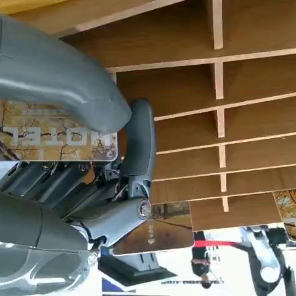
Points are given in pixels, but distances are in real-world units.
Question: How far apart, point to point, are the spot at [228, 280] and the spot at [226, 271]?
Answer: 0.20 m

Question: which one closer to camera, the spot at [266, 277] or the spot at [226, 271]?
Answer: The spot at [266, 277]

Question: How far from the camera would you say the spot at [274, 283] is?
Answer: 1.61 m

Question: Which of these is closer to the viewer: the spot at [259, 257] or the spot at [228, 280]?
Answer: The spot at [259, 257]

Question: What's the straight distance from the spot at [259, 257] over to the spot at [274, 283]?
Answer: 0.15 m

